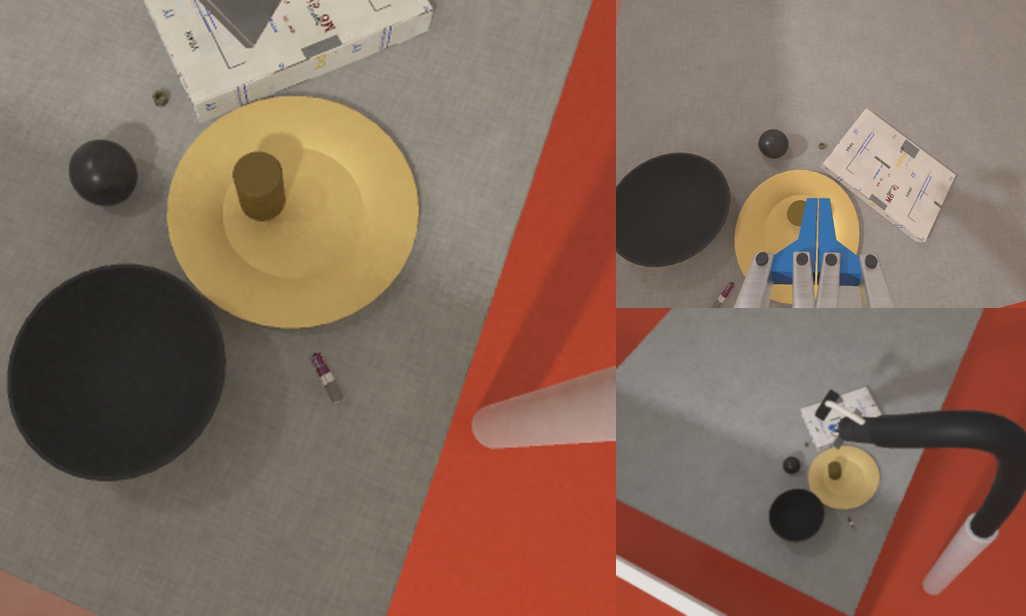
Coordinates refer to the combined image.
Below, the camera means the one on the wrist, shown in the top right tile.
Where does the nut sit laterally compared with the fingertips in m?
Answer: Right: 0.001 m.
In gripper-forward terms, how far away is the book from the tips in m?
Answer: 0.243 m.
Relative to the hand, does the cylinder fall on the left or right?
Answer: Left.
